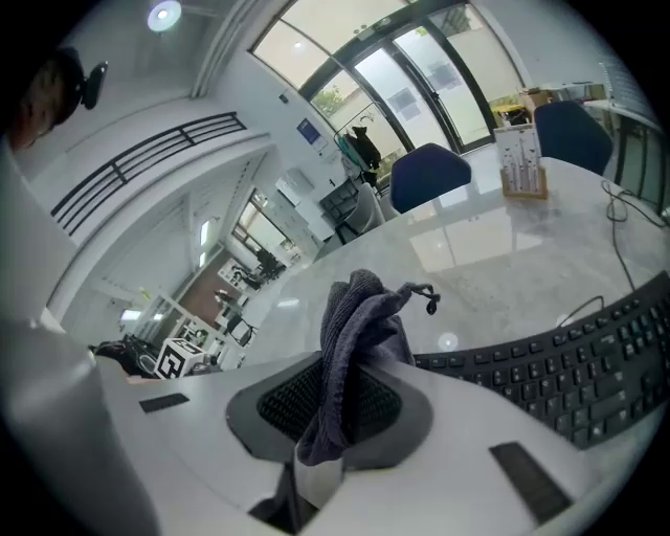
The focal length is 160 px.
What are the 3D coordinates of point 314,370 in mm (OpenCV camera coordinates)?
(-13, 60, 88)

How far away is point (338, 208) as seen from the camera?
3.30 meters

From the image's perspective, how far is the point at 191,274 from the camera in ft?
12.68

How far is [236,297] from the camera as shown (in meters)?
4.75

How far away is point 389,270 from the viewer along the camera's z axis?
345mm

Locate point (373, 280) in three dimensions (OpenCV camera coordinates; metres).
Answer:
(0.025, 0.005, 0.103)

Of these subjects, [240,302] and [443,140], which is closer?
[443,140]

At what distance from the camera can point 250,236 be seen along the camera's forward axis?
190.15 inches

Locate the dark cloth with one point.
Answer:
(353,344)

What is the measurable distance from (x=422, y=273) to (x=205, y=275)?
19.238 ft

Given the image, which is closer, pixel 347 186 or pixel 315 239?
pixel 347 186

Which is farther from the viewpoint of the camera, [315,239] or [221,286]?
[221,286]

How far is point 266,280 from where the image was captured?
5.22 m

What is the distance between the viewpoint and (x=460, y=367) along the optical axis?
0.13 meters

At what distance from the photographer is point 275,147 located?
2701 millimetres

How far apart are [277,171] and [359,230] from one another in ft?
10.11

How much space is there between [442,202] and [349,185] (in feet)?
9.54

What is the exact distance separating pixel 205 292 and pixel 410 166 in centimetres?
580.0
